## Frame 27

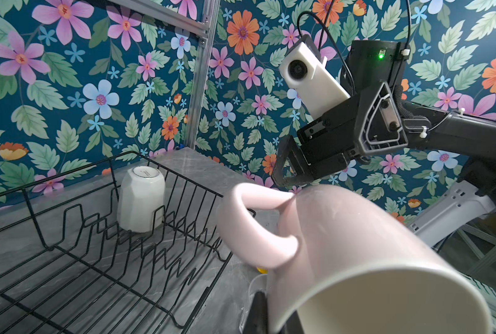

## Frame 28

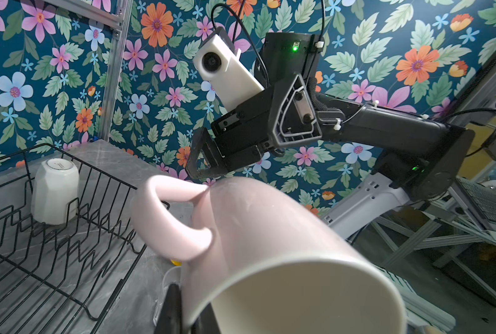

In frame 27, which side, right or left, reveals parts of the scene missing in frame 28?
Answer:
left
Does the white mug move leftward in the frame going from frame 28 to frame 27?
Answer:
no
